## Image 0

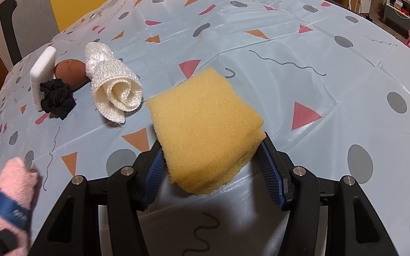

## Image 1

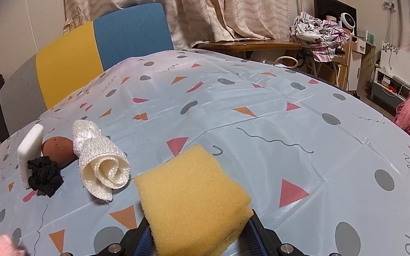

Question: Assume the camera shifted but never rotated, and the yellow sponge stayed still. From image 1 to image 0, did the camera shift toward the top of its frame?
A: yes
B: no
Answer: B

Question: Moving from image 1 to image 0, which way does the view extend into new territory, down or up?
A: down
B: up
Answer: A

